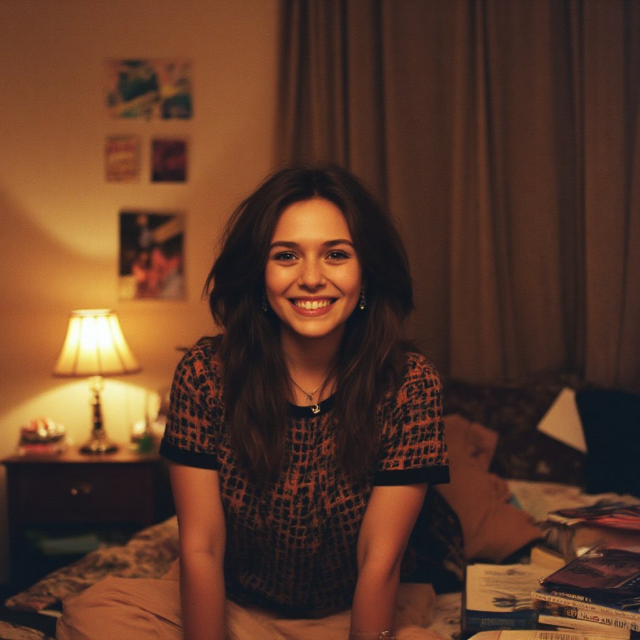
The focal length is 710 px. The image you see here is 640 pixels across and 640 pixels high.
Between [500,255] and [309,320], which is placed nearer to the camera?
[309,320]

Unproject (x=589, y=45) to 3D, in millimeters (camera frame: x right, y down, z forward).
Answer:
(980, -1000, 2570)

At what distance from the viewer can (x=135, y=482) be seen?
2656mm

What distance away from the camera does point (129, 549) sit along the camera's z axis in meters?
1.87

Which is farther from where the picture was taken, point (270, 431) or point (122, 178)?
point (122, 178)

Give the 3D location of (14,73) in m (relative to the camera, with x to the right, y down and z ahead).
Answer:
(-1.34, -1.08, 3.09)

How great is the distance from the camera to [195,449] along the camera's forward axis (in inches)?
55.6

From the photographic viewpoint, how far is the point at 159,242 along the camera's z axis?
3.12 meters

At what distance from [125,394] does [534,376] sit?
1737 millimetres

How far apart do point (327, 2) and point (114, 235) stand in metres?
1.34

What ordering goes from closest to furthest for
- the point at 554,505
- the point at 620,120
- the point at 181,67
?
the point at 554,505
the point at 620,120
the point at 181,67

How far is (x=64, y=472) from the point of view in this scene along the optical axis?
2658mm

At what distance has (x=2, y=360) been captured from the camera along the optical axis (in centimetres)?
311

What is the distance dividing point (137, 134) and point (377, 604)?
2.43 m

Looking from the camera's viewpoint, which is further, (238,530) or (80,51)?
(80,51)

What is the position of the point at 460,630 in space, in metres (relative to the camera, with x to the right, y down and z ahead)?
(0.29, 0.65, 1.47)

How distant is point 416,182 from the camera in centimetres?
286

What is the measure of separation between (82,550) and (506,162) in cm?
222

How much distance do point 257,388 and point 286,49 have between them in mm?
2006

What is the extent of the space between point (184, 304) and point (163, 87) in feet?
3.14

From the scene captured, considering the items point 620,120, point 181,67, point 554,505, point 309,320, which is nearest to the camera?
point 309,320

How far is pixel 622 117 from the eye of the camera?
8.39 ft

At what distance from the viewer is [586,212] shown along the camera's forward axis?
2.59 meters
